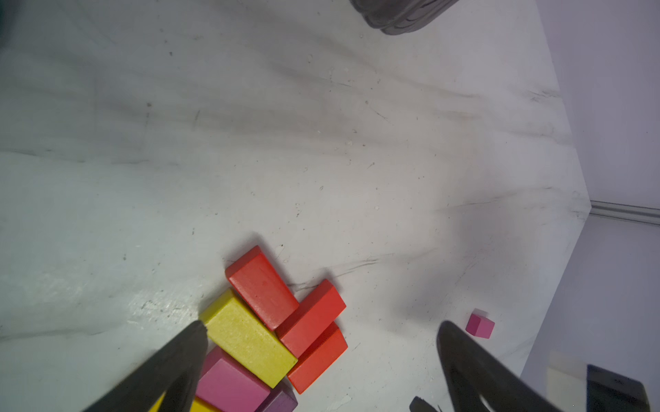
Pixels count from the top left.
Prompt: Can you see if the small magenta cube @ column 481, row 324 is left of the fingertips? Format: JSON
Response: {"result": false}

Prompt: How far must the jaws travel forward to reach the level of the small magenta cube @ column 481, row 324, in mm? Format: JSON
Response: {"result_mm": 190}

